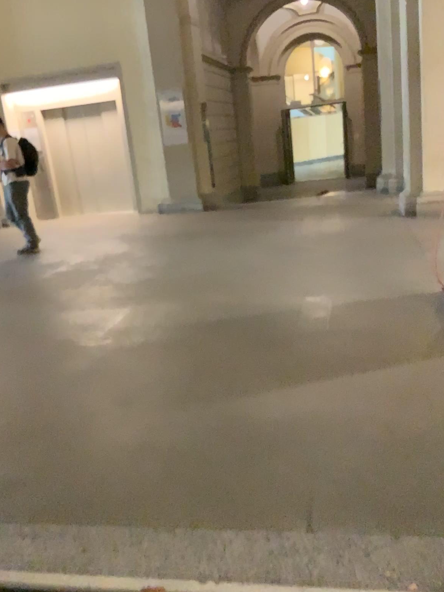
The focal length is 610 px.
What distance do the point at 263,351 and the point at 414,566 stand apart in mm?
1964

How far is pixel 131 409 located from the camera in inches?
121

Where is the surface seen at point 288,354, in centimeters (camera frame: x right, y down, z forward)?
(39, 34, 356)

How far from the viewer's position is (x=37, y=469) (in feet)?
8.41

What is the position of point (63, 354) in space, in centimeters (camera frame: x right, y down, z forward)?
(-104, 39, 399)

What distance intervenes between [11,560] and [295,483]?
40.0 inches

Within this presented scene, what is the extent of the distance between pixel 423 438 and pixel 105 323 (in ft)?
8.99

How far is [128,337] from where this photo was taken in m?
4.21

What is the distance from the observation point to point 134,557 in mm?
1939

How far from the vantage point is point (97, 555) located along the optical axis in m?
1.97

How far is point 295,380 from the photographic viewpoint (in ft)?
10.5

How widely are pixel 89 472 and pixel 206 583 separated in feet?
2.91

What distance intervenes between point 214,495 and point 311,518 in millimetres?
380

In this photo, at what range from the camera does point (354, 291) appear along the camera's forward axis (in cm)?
466

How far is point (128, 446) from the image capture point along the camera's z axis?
2.68 m

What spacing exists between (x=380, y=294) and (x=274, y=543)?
2870 mm

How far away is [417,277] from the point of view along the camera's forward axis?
483 centimetres

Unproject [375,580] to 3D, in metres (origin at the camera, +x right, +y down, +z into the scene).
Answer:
(0.43, 0.81, 1.72)
